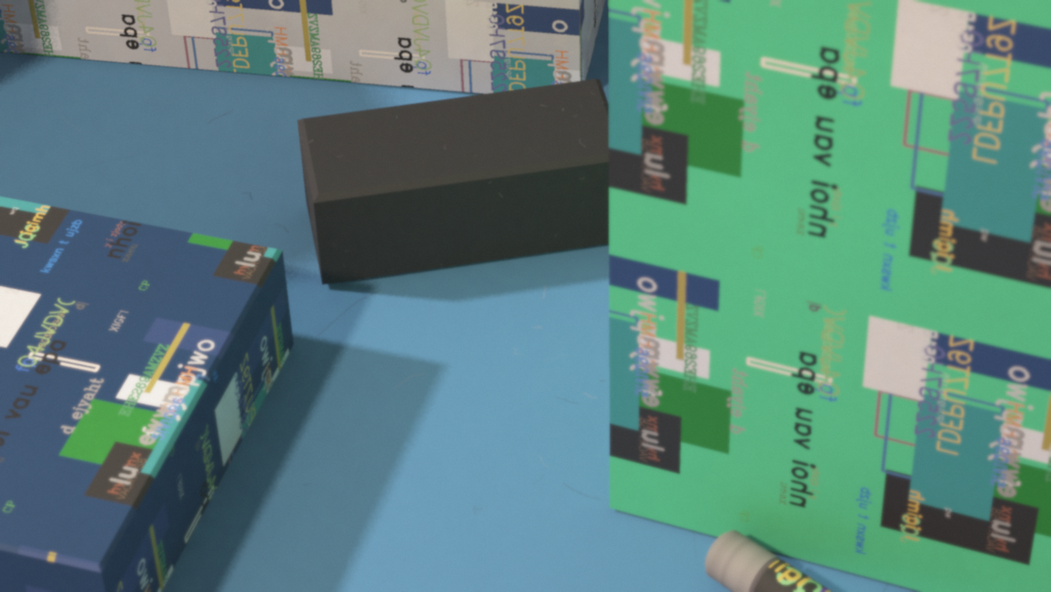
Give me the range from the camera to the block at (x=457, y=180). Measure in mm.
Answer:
around 516 mm
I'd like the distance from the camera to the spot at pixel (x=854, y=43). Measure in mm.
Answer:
around 388 mm
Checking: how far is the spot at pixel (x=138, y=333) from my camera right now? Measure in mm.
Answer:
around 480 mm
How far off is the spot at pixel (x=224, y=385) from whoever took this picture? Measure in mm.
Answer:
around 480 mm
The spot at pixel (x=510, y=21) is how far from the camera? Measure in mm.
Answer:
around 560 mm
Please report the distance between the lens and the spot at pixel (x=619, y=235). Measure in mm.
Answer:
around 433 mm
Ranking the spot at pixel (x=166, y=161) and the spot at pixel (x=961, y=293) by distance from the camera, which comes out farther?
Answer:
the spot at pixel (x=166, y=161)
